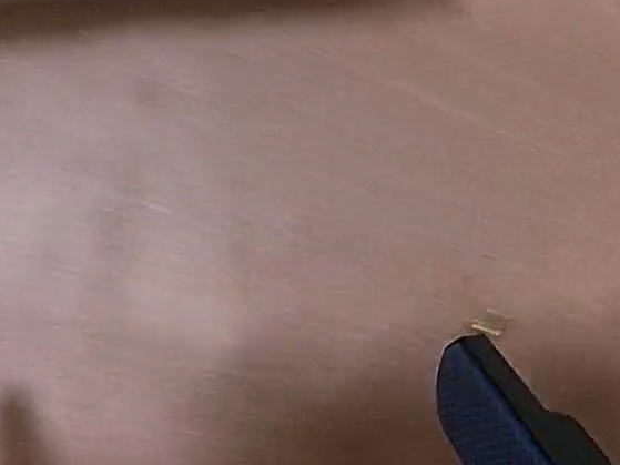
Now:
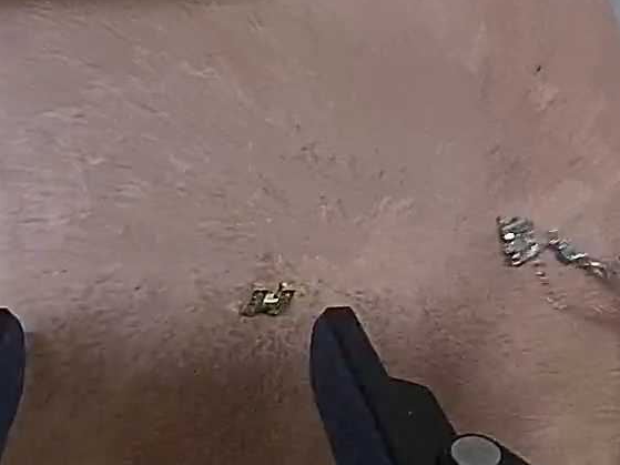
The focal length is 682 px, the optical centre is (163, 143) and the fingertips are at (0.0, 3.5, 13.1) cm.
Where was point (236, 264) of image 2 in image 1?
[443, 267]
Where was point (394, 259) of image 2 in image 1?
[586, 262]
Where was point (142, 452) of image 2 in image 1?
[352, 449]
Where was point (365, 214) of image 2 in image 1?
[560, 219]
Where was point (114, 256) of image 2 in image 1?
[328, 261]
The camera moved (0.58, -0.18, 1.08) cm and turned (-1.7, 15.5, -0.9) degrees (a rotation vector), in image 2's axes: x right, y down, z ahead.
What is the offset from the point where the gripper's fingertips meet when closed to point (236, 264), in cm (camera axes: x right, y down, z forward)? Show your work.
Same point in image 1: (443, 267)
Lens distortion: too large to triangulate
Depth ~ 14.3 cm
Right of the camera = (x - centre x) * depth / focal length = (236 - 163) * 14.3 / 682 = 1.5 cm
Down from the camera = (y - centre y) * depth / focal length = (264 - 143) * 14.3 / 682 = 2.5 cm
Offset = (right, down, depth) - fingertips = (1.5, 2.5, 14.3) - (0.0, 3.5, 13.1) = (1.5, -1.0, 1.2) cm
Between the fingers? maybe
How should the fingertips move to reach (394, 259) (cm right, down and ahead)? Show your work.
Same point in image 1: (586, 262)
Lens distortion: too large to triangulate
Depth ~ 14.8 cm
Right of the camera ~ 5.3 cm
Down from the camera ~ 2.6 cm
Offset = (right, down, depth) - fingertips = (5.3, 2.6, 14.8) - (0.0, 3.5, 13.1) = (5.3, -0.9, 1.7) cm
Between the fingers? no
